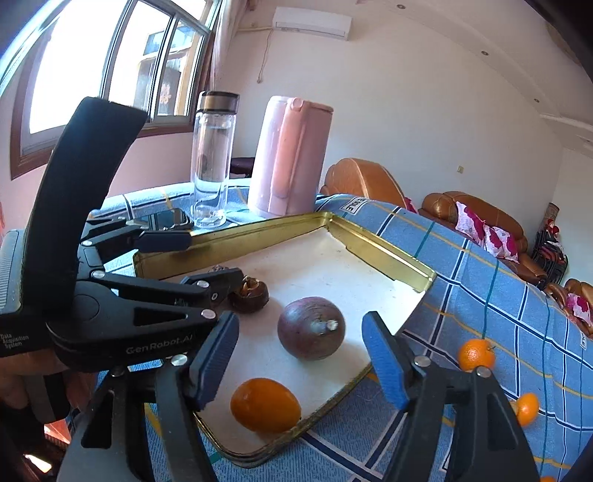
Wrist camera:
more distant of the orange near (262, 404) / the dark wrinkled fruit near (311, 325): dark wrinkled fruit
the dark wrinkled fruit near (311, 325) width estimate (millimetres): 49
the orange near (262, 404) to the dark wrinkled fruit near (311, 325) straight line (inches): 2.5
